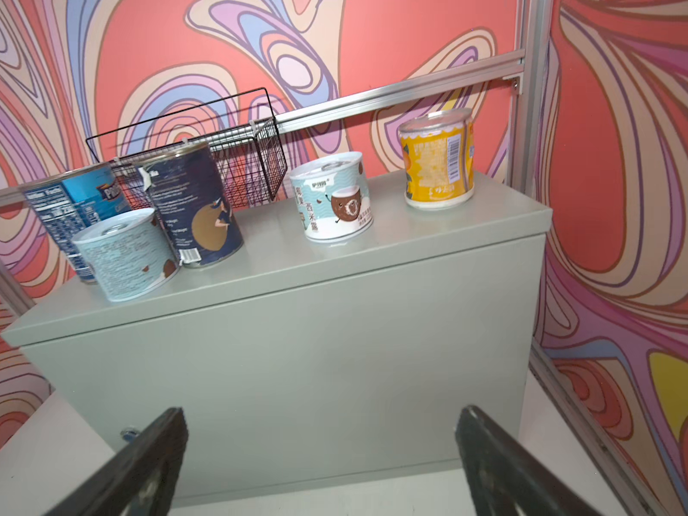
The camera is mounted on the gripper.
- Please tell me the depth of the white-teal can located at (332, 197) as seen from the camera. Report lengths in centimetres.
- 26.3 cm
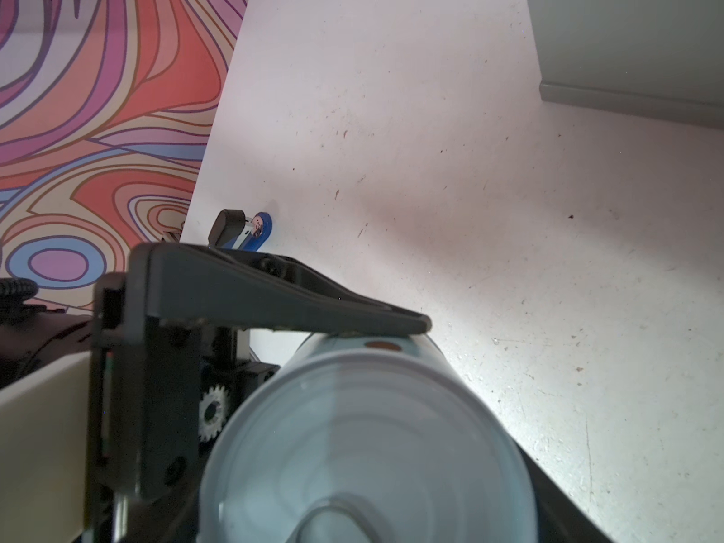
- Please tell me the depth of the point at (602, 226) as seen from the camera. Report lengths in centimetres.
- 20.5 cm
